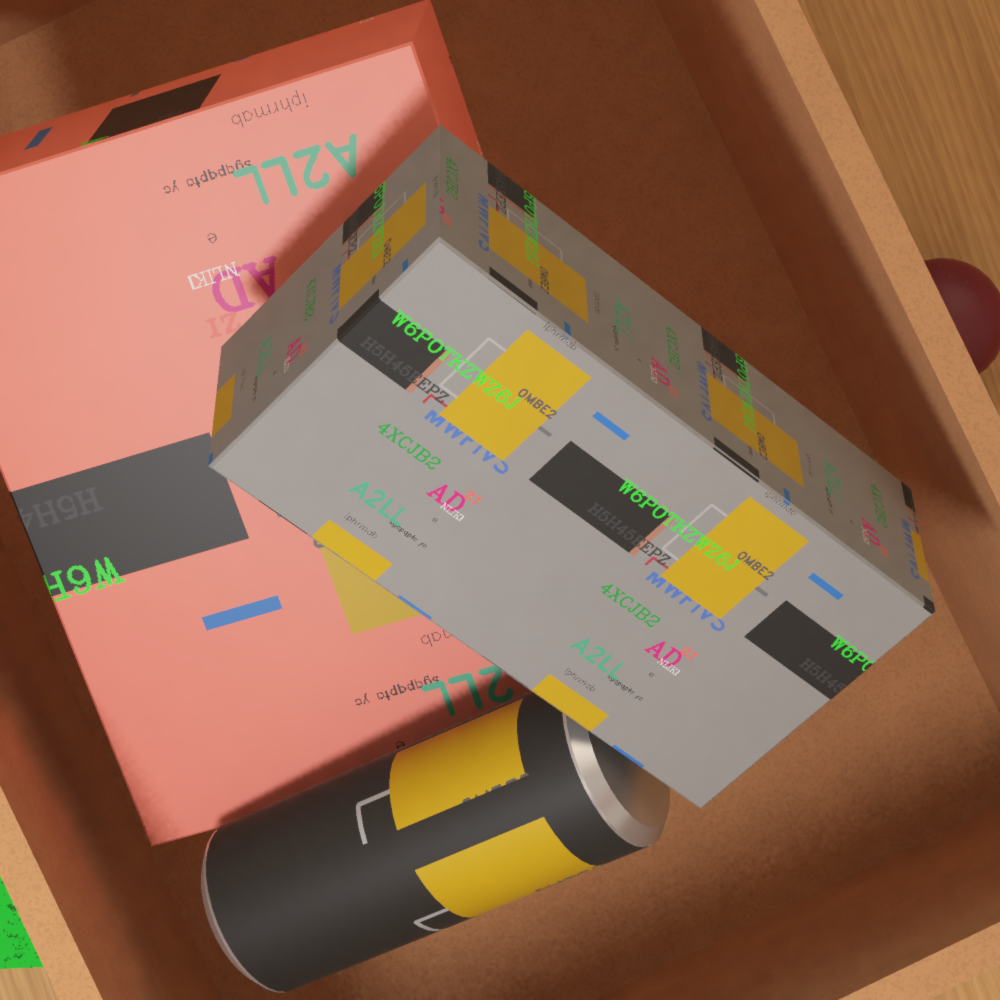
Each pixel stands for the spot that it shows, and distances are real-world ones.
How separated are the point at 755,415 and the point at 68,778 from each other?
0.869ft

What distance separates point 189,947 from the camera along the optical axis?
109.9cm

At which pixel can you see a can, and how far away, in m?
[423,842], 0.928 m

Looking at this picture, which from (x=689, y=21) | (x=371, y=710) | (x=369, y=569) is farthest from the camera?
(x=689, y=21)

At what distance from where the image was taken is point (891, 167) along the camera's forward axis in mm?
1124

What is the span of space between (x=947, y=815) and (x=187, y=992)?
0.264 meters

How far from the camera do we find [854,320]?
3.314 ft

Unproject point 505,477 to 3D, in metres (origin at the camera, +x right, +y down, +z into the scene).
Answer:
(0.001, -0.006, 0.858)

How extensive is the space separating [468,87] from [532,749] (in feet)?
0.966

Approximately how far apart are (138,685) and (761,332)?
0.268m

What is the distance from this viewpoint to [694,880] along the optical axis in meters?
1.116

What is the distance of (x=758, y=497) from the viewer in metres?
0.862

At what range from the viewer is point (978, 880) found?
3.227 feet

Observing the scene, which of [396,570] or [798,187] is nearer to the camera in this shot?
[396,570]

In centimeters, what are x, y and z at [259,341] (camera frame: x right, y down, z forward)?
(-6.4, -4.2, 88.0)

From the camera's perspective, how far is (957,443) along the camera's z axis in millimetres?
923

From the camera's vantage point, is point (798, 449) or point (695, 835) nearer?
point (798, 449)

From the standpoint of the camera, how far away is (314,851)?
0.944 meters
